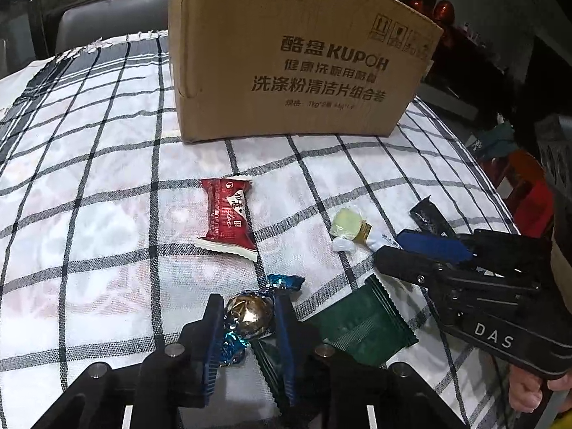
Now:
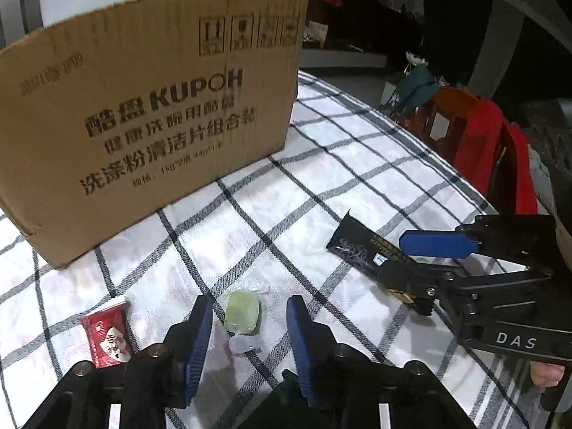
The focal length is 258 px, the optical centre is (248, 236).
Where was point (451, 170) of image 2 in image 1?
[507, 214]
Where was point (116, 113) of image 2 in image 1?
[304, 44]
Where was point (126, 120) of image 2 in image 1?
[308, 52]
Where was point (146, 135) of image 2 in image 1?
[314, 71]
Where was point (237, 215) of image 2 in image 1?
[349, 164]
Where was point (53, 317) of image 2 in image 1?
[166, 176]
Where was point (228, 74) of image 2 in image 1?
[379, 59]
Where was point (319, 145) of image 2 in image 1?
[415, 147]
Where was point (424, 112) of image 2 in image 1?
[498, 165]
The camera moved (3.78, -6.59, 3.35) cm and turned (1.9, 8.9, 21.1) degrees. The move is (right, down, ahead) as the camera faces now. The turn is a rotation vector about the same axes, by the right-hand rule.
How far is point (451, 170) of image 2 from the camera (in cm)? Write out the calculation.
Same point in image 1: (507, 214)
Lens distortion: too large to triangulate
Estimated depth ≈ 26.1 cm
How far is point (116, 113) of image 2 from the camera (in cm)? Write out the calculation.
Same point in image 1: (304, 44)
Lens distortion: too large to triangulate
Estimated depth ≈ 11.4 cm
